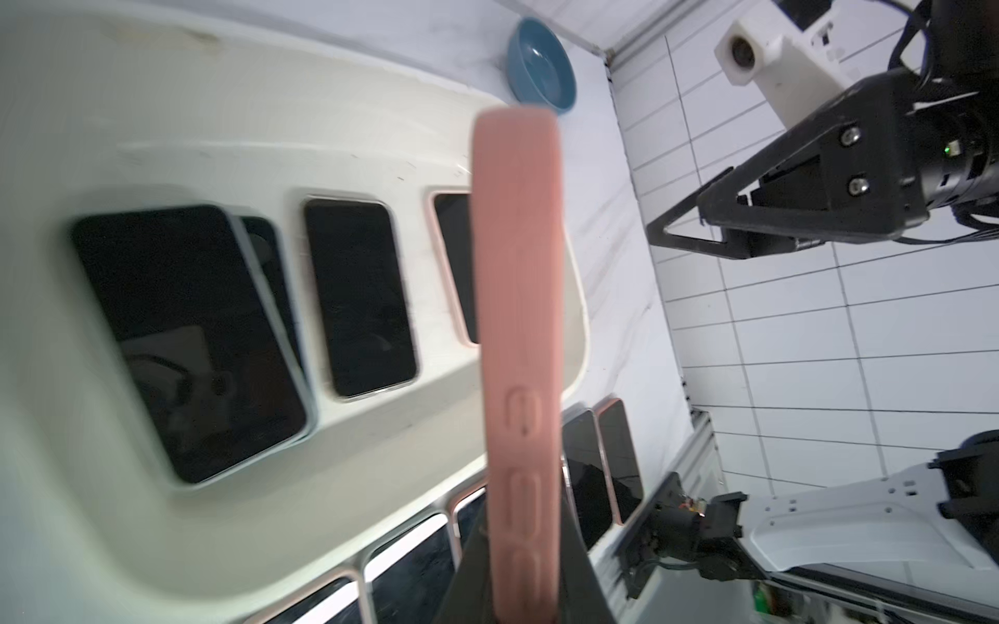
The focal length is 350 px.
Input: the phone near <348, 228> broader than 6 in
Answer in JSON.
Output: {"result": false}
